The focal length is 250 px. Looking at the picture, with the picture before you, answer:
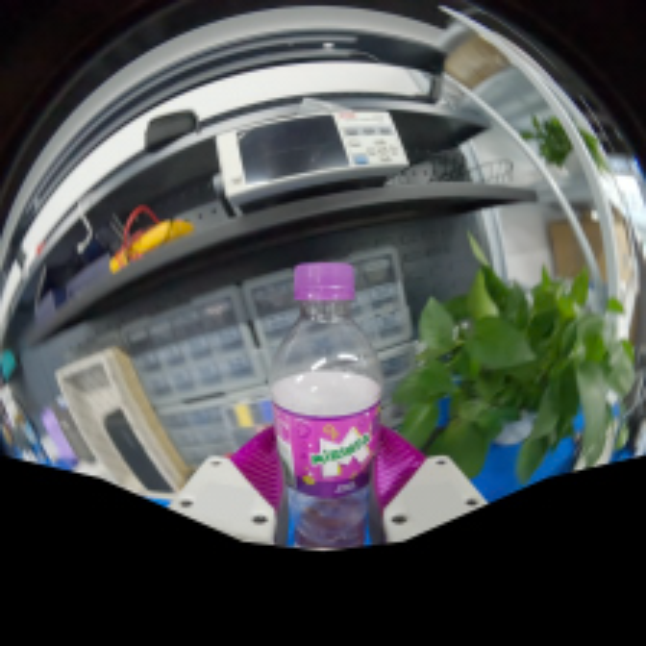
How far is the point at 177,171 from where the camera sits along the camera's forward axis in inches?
15.06

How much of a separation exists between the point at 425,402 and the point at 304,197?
0.326 meters

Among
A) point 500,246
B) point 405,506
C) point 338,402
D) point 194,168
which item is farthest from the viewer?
point 500,246

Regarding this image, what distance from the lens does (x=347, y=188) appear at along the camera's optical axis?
0.303m

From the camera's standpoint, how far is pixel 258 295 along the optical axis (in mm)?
412

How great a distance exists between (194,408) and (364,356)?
1.492ft

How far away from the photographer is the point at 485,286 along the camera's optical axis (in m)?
0.333

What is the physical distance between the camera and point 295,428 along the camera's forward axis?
0.102 meters

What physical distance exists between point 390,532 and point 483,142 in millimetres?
1051

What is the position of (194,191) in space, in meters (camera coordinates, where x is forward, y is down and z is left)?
(0.497, -0.319, 0.316)

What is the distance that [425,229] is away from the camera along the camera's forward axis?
0.595 meters

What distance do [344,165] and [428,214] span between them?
1.469 feet

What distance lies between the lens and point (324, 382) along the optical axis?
10.0cm

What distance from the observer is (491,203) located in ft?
1.421

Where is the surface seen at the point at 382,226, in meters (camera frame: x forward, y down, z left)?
(0.581, -0.236, -0.144)

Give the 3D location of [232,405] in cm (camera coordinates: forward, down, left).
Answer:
(40.9, 14.7, 16.2)

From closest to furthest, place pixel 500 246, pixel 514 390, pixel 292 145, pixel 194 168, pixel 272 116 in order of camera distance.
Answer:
pixel 292 145 < pixel 514 390 < pixel 272 116 < pixel 194 168 < pixel 500 246

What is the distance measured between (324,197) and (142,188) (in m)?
0.427

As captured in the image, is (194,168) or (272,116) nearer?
(272,116)

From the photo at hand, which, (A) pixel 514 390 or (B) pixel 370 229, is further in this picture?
(B) pixel 370 229

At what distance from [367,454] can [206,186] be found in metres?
0.633

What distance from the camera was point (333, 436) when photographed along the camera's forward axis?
0.100 meters

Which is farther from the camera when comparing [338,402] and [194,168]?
[194,168]
